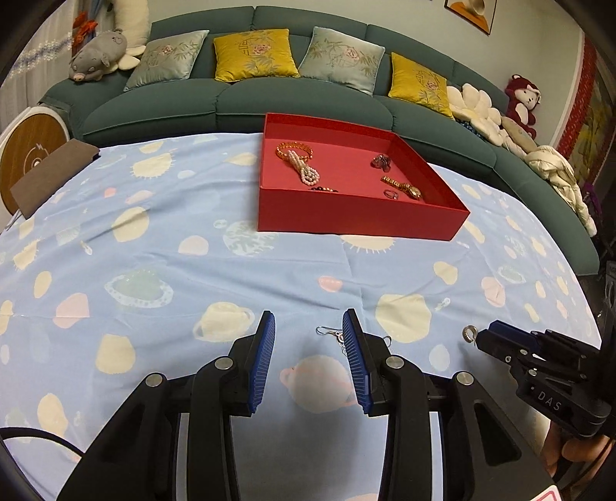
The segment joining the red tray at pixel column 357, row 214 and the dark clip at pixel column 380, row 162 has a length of 194 mm.
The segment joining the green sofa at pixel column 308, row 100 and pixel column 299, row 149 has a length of 578 mm.
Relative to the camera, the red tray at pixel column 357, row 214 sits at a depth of 219 mm.
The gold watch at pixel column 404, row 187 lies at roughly 321 mm from the camera.
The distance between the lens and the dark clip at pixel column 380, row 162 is 357 mm.
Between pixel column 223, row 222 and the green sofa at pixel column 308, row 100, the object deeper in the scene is the green sofa at pixel column 308, row 100.
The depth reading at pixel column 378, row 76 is 1040 mm.
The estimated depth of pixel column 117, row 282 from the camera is 157 mm.
